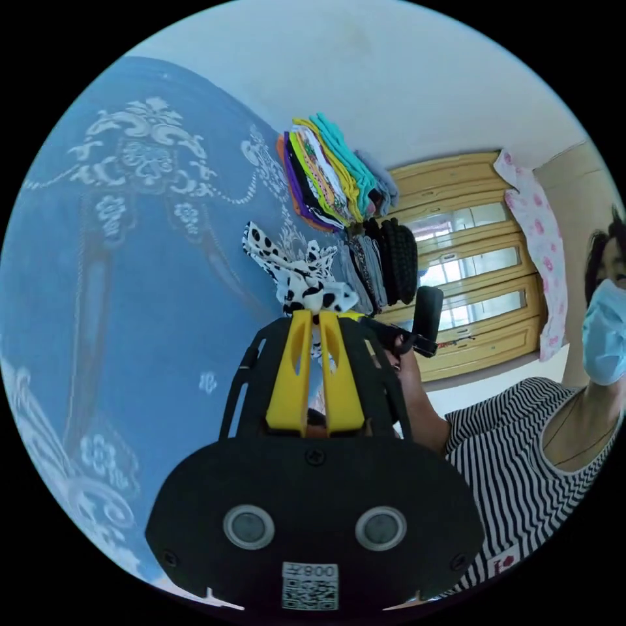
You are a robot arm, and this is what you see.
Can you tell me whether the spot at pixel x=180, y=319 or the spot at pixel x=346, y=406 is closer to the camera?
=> The spot at pixel x=346, y=406 is closer to the camera.
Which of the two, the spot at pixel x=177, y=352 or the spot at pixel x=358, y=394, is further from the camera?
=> That's the spot at pixel x=177, y=352.
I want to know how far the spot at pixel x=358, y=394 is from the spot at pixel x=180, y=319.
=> They're about 4.7 in apart.
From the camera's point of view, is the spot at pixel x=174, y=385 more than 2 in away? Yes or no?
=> yes
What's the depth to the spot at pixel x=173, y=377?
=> Roughly 3.8 in from the viewpoint.
